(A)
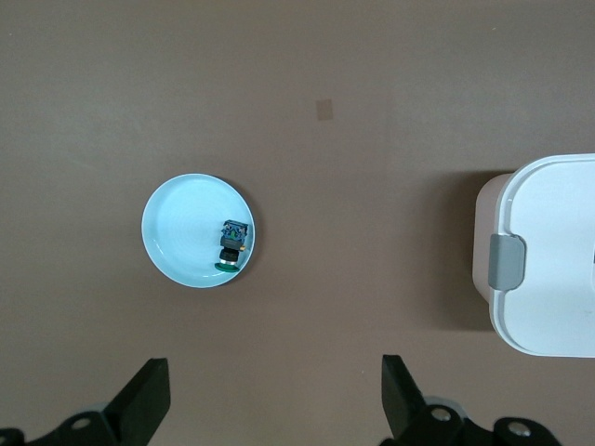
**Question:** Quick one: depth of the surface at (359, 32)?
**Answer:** 52.3 cm

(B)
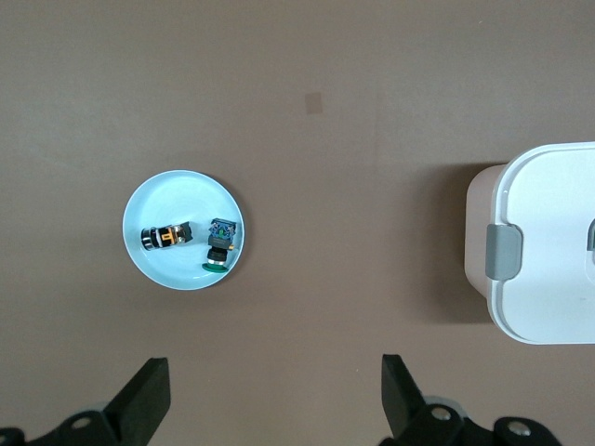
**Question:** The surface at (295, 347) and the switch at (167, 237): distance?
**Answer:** 27.1 cm

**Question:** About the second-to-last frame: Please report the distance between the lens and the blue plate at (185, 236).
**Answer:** 58.9 cm

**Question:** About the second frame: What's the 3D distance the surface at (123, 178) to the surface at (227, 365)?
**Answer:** 34.3 cm

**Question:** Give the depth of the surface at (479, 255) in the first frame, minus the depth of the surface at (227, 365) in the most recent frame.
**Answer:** -9.9 cm

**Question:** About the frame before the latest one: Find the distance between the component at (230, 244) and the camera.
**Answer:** 55.6 cm

